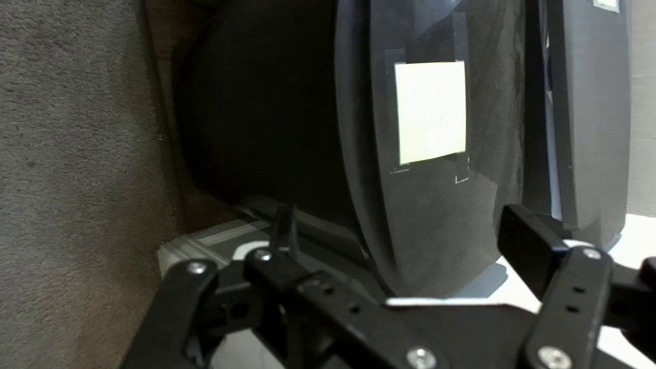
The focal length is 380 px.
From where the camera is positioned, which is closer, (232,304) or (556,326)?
(556,326)

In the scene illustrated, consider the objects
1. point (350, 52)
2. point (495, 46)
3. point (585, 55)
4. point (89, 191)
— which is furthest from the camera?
point (89, 191)

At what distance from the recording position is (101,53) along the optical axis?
650mm

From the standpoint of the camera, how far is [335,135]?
0.287m

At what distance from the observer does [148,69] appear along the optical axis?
70.3 centimetres

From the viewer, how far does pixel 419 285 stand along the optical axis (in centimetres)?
33.3

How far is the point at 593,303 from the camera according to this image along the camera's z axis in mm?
87

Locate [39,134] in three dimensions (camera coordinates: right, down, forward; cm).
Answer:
(-46.5, -8.0, 60.2)

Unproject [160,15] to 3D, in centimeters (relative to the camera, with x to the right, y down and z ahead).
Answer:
(-31.8, -31.8, 70.5)

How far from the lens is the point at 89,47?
0.637m

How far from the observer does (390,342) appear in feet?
0.240

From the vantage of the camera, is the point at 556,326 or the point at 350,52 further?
the point at 350,52

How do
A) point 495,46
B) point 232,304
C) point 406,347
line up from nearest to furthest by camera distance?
point 406,347
point 232,304
point 495,46

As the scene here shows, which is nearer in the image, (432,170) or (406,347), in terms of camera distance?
(406,347)

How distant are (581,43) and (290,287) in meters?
0.542

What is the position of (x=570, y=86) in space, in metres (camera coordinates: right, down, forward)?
(0.301, -0.122, 0.471)

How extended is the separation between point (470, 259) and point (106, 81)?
65.5 cm

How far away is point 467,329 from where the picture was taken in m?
0.088

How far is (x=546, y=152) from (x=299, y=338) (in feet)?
1.699

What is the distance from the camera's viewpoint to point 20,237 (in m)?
0.597

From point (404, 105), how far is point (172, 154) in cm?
58.7

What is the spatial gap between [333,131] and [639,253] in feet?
1.721
